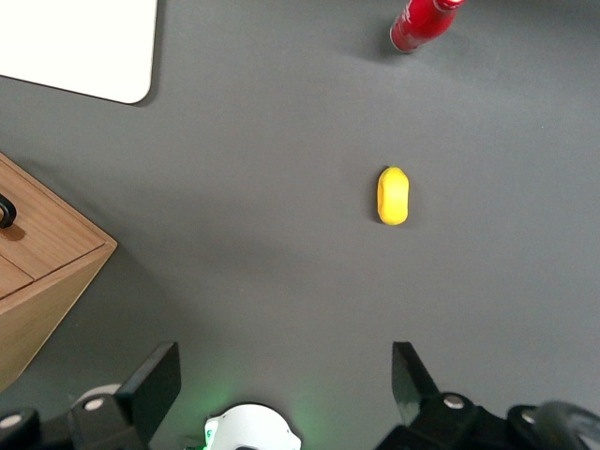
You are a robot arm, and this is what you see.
For this image, is the surface at (68, 32) less than 8.1 inches away from the camera?
A: No
B: Yes
Answer: A
the depth at the surface at (28, 123)?
A: 91.1 inches
B: 21.5 inches
C: 56.2 inches
D: 34.7 inches
Answer: B
What's the camera depth reading for the surface at (562, 188)?
A: 36.3 inches
B: 21.3 inches
Answer: B
Guess how far the surface at (422, 219) is from the lens.
A: 14.1 inches
B: 22.2 inches
Answer: B
I'd like to know the distance between the surface at (562, 188) and the surface at (177, 269).
A: 44.3 inches
B: 24.4 inches
Answer: B
I'd like the distance from the camera to the surface at (66, 75).
A: 4.9 inches
B: 10.0 inches
C: 42.0 inches
D: 20.5 inches
Answer: D
Checking: how far is the surface at (244, 241) from my camera right now?
A: 16.3 inches
B: 23.1 inches
Answer: B
Report the depth value at the surface at (177, 269).
A: 7.9 inches
B: 23.8 inches
C: 13.7 inches
Answer: B
